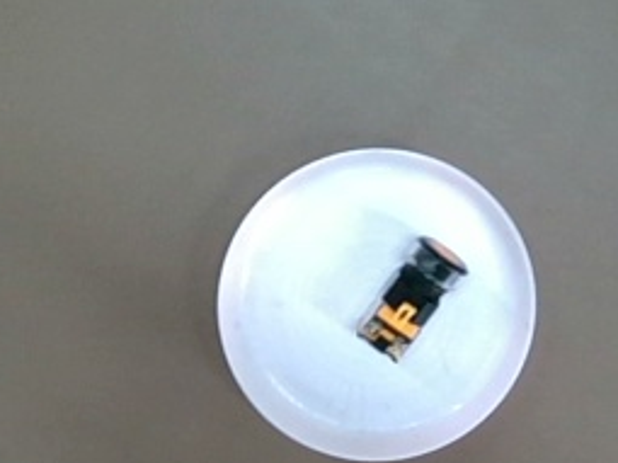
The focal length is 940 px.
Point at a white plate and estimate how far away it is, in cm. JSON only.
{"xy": [323, 241], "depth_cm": 55.5}
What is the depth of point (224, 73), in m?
0.54
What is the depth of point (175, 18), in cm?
53.6
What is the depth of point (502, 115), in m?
0.54
